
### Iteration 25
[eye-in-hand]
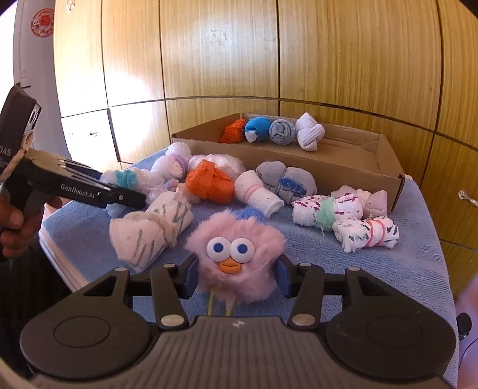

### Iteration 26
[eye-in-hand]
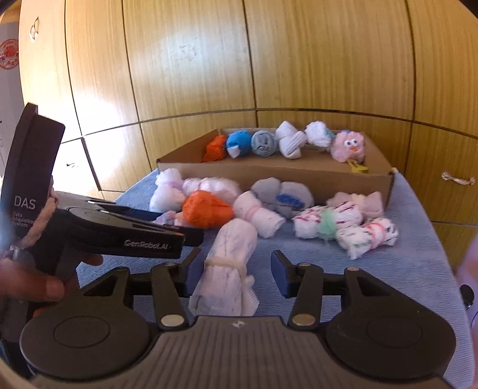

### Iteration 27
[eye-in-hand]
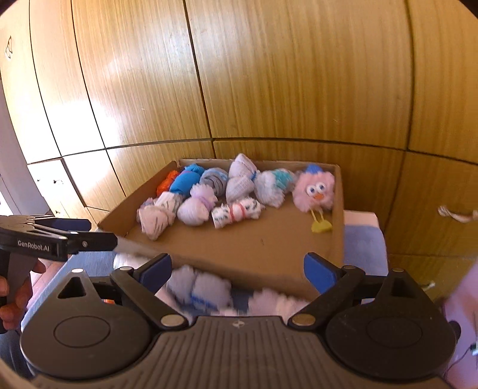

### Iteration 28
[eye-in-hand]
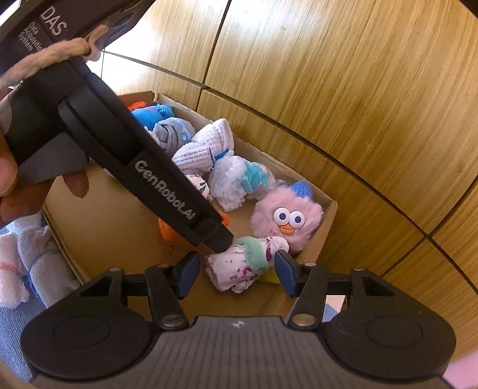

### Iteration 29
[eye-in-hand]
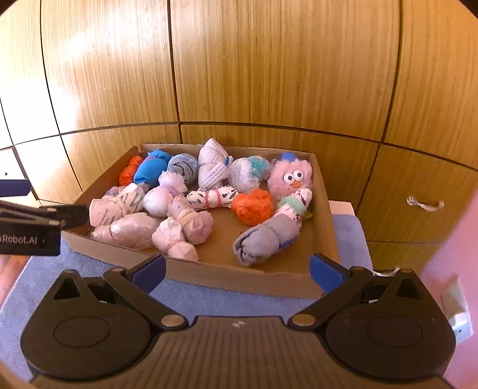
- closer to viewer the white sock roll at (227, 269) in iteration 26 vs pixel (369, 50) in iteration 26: the white sock roll at (227, 269) in iteration 26
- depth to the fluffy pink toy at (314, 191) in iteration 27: 294 mm
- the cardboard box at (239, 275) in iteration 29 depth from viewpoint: 188 mm
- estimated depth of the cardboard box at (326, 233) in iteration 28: 183 mm
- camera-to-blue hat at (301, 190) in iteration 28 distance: 213 mm
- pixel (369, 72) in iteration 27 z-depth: 225 mm
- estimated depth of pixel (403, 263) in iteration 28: 217 mm
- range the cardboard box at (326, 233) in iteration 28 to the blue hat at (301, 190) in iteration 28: 52 mm
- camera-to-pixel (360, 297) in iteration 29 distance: 67 mm
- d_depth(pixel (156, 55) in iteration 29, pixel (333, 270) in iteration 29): 182 mm
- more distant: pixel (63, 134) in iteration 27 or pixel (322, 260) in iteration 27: pixel (63, 134) in iteration 27
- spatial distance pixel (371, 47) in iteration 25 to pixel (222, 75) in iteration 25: 405 mm
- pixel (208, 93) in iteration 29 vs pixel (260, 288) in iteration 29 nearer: pixel (260, 288) in iteration 29
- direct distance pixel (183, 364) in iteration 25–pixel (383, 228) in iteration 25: 210 mm
